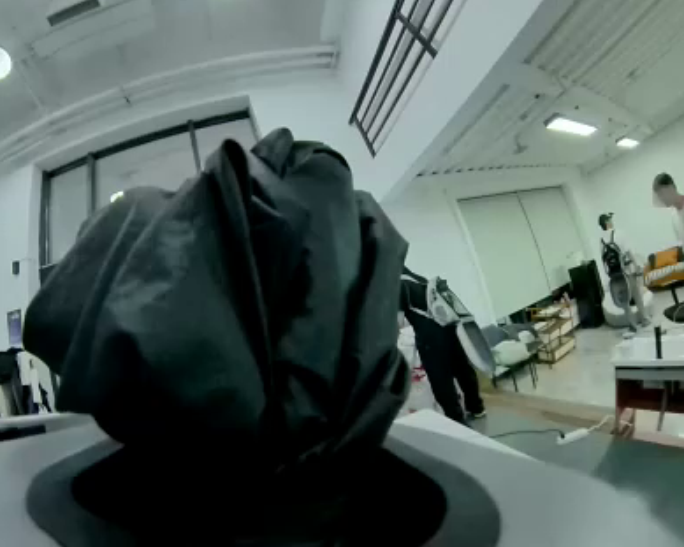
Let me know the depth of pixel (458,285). 3421 mm
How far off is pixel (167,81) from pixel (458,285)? 4624 mm
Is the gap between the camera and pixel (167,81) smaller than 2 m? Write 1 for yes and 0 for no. 0
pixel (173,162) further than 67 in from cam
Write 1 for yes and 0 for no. 1
